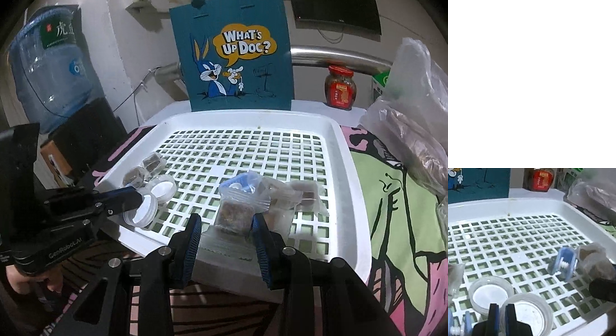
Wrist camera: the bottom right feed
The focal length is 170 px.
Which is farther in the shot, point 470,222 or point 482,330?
point 470,222

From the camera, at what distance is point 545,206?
331 mm

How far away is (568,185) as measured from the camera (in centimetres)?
51.3

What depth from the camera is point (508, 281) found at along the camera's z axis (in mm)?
177

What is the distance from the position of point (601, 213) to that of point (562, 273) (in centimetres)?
27.3

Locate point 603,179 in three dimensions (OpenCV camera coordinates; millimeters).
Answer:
(190, -185, 386)

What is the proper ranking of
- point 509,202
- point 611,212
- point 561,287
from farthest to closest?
point 611,212, point 509,202, point 561,287

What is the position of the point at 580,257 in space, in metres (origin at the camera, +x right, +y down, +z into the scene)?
(0.058, 0.006, 0.201)

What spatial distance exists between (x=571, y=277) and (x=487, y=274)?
9.7cm

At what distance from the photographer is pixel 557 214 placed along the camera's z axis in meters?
0.340

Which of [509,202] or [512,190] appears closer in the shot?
[509,202]

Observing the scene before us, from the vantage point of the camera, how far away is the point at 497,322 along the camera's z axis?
9.7 centimetres

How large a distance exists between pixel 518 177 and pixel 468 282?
1541 millimetres

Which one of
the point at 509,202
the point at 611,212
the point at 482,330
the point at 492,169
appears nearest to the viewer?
the point at 482,330

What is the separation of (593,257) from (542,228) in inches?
4.48

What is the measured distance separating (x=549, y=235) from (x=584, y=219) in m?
0.080

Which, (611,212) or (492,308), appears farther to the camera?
(611,212)

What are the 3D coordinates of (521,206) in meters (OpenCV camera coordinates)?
(-0.018, -0.083, 0.305)

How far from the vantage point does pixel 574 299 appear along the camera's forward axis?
173mm

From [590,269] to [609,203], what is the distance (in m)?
0.271

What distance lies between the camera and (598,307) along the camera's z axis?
0.170m

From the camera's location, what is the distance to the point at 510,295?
0.157m

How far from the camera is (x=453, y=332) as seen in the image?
10.4cm
